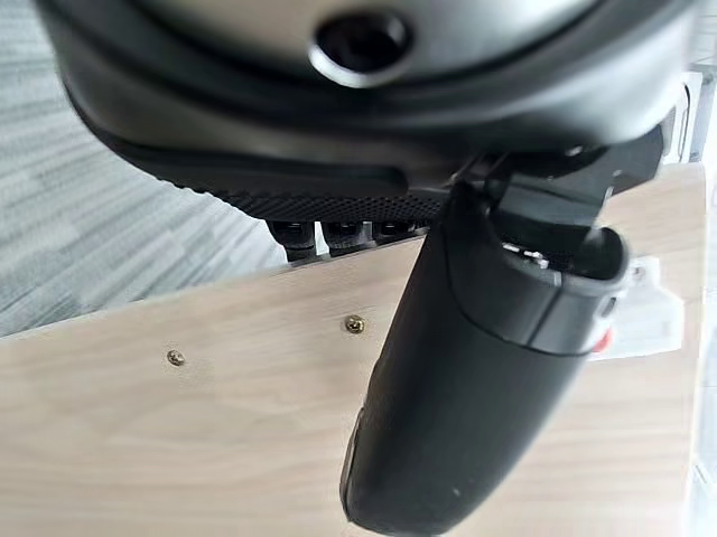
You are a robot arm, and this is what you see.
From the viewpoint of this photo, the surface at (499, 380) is 62 mm away.
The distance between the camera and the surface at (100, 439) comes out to 238 mm.
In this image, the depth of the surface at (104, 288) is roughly 758 mm.
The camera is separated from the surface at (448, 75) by 43 mm.
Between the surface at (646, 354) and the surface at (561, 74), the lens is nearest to the surface at (561, 74).
